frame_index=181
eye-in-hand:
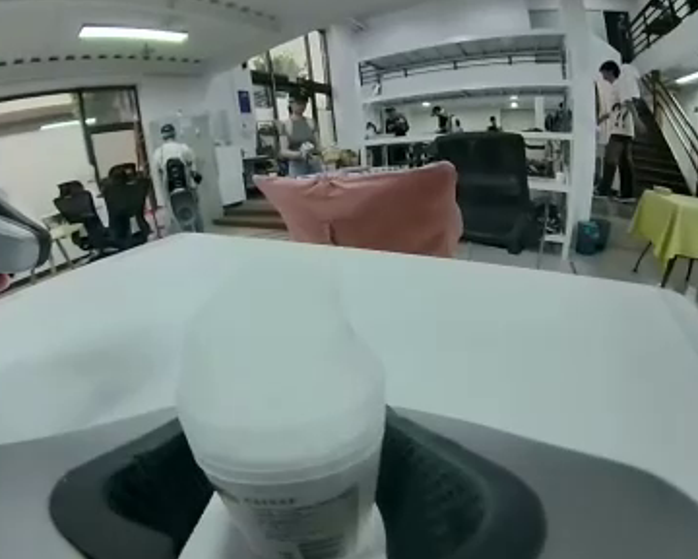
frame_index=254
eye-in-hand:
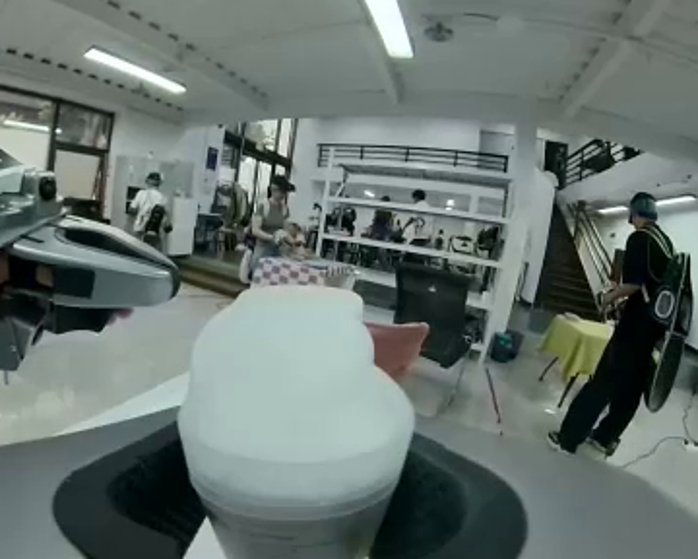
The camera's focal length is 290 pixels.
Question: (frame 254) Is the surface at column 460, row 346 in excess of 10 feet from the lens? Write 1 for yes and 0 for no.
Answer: 0

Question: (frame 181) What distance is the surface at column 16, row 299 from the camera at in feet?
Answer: Approx. 1 foot.

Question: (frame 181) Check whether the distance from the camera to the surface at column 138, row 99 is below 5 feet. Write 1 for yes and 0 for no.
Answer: 0

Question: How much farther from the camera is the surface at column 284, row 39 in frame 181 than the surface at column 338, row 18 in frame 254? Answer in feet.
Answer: 5 feet.

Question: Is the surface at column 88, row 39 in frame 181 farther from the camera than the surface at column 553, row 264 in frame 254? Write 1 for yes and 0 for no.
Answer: 0

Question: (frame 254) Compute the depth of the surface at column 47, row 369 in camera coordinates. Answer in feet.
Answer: Approx. 5 feet.

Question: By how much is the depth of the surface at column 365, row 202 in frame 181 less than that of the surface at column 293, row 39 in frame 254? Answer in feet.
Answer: 5 feet.

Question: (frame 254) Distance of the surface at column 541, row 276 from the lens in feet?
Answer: Approx. 18 feet.

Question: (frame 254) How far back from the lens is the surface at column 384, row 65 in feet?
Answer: Approx. 9 feet.

